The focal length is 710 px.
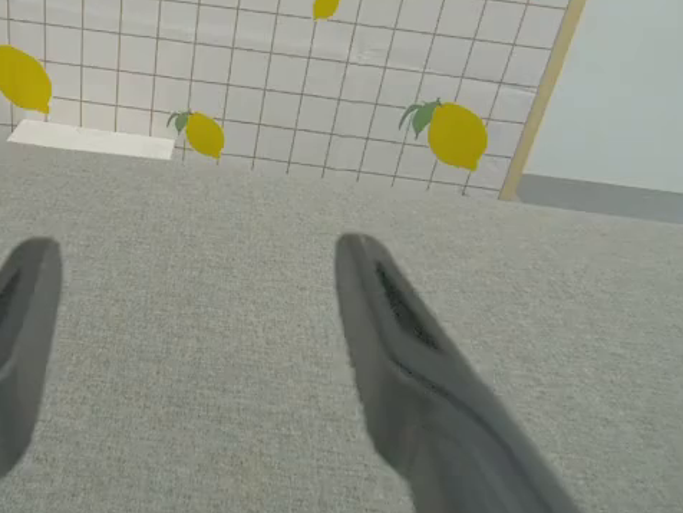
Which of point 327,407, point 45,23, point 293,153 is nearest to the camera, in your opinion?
point 327,407

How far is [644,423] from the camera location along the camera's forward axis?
30.7 cm

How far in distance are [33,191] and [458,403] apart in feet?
1.104

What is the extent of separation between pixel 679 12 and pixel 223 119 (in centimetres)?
67.6

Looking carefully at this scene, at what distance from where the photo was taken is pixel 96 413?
0.800 feet

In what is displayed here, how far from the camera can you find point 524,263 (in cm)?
40.2

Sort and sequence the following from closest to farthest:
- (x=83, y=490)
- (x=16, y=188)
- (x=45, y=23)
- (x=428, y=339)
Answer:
1. (x=428, y=339)
2. (x=83, y=490)
3. (x=16, y=188)
4. (x=45, y=23)

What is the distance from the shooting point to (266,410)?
0.868ft

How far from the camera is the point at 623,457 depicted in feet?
0.942

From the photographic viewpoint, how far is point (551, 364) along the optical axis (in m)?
0.326

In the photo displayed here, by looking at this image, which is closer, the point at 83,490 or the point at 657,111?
the point at 83,490

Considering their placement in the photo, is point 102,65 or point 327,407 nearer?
point 327,407

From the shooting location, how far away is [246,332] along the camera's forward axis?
0.297m

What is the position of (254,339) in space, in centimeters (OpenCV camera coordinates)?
(-3.6, 3.5, 29.4)

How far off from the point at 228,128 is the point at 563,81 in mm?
524

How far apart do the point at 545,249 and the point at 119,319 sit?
0.812 ft

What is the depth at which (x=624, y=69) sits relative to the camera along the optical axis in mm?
1149

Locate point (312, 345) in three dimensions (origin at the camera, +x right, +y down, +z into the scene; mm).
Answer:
(-13, 37, 299)

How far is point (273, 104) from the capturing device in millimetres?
930

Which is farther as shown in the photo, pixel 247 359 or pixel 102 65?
pixel 102 65

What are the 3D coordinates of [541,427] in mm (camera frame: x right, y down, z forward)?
(72, 63, 290)

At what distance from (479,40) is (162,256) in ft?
2.266

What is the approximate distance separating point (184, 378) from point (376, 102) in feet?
2.394
